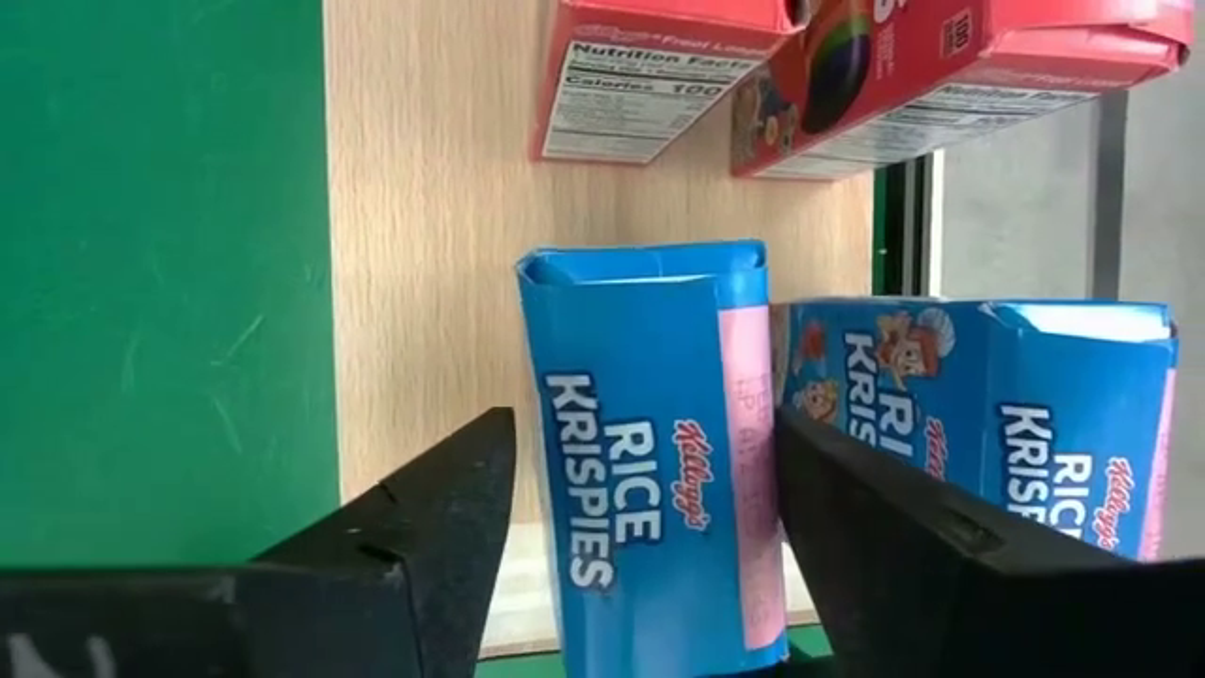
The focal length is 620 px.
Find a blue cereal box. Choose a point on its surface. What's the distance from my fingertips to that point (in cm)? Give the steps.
Where the fingertips would meet: at (659, 439), depth ≈ 10.9 cm
Blue cereal box: at (646, 317), depth ≈ 9.1 cm
Ahead = object depth - fingertip depth = 9.1 - 10.9 = -1.8 cm
Right of the fingertips ≈ -0.4 cm
Down from the fingertips ≈ -2.1 cm
Total distance = sqrt(ahead^2 + right^2 + down^2) = sqrt((-1.8)^2 + (-0.4)^2 + (-2.1)^2) = 2.8 cm
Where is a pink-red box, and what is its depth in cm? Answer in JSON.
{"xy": [906, 76], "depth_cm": 12.6}
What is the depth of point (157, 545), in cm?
33.4
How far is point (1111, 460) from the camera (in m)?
0.11
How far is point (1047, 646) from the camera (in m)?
0.05
